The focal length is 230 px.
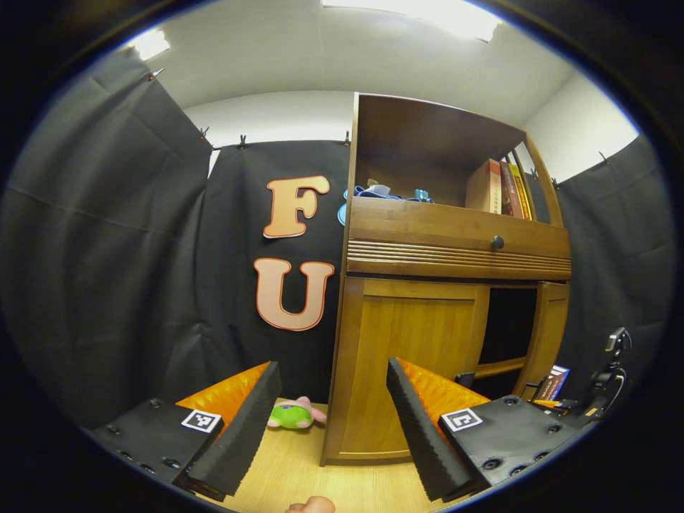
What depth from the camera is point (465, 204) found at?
73.6 centimetres

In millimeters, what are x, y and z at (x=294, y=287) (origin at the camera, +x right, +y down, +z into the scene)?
(-186, 138, 874)

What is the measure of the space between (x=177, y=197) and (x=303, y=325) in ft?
2.744

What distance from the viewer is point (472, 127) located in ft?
1.669

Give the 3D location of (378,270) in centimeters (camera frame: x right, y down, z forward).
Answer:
(5.9, 2.5, 36.0)

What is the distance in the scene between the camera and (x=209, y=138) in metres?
1.081

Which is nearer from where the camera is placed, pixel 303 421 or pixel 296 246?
pixel 303 421

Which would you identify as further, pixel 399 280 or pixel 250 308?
pixel 250 308

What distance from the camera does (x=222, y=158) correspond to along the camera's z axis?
1.004 m

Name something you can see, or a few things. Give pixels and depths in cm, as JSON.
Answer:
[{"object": "shoe cabinet", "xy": [447, 249], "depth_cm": 35.8}]

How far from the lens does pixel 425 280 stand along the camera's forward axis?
14.02 inches

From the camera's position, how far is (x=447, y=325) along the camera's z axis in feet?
1.123

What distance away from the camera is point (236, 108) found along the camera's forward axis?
1.125 metres

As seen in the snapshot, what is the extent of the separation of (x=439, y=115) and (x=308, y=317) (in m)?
0.926

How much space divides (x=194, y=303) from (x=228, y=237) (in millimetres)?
367

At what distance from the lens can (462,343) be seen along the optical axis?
0.336 m

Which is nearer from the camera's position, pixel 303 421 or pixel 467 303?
pixel 467 303

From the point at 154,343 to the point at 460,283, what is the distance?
3.173 feet
